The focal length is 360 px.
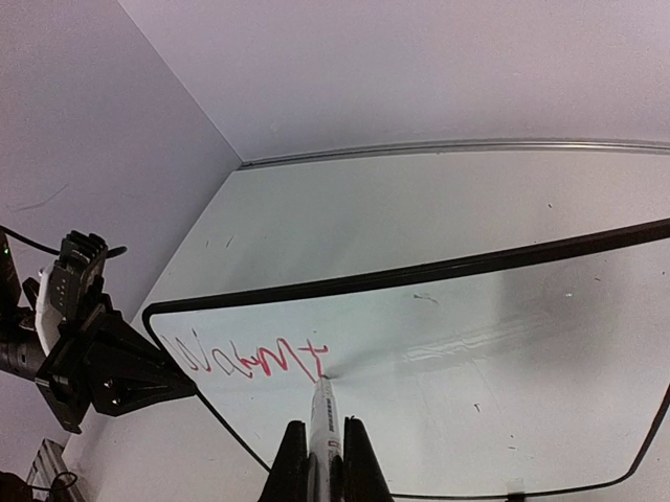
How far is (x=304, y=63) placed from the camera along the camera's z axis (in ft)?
1.688

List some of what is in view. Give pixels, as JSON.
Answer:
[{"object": "marker", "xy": [322, 403]}]

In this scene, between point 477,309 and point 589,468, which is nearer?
point 477,309

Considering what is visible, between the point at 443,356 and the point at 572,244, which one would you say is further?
the point at 443,356

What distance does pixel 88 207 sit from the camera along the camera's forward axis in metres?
0.551

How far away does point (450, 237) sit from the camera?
0.396 metres

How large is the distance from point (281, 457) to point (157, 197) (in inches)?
27.29

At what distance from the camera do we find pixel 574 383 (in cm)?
12.8

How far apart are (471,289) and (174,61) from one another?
28.71 inches

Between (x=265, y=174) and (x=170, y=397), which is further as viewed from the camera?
(x=265, y=174)

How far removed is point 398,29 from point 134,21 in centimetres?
53.0

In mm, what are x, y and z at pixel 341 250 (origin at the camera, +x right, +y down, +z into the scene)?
(18, -2, 466)

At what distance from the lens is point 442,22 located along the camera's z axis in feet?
1.214

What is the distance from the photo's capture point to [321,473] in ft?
0.233

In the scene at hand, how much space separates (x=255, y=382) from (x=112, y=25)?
716mm

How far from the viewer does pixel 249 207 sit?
0.645 metres

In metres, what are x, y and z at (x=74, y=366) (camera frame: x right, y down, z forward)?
(-0.166, 0.075, 0.188)

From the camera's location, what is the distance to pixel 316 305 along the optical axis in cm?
14.9
